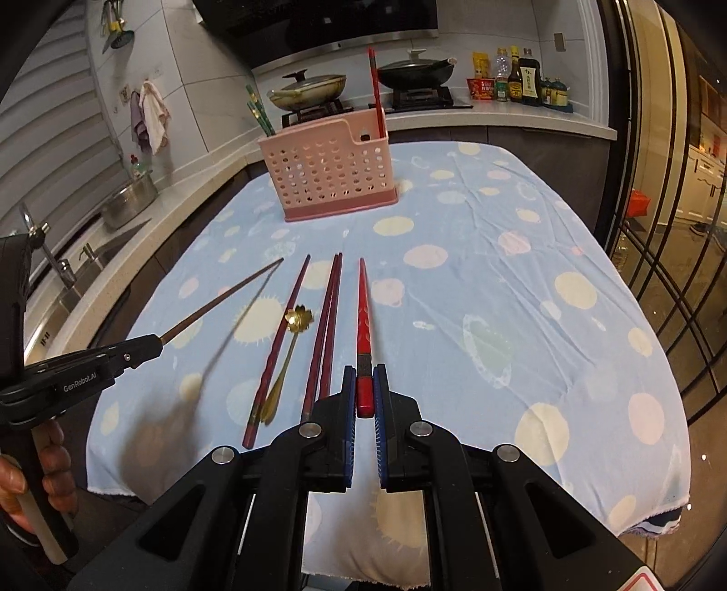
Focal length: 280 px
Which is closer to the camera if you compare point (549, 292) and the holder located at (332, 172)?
point (549, 292)
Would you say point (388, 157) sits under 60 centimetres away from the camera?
Yes
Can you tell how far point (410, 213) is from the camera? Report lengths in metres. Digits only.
0.375
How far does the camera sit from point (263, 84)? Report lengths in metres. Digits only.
1.030
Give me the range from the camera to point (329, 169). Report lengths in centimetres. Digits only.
36.7
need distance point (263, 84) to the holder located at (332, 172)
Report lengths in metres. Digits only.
1.235
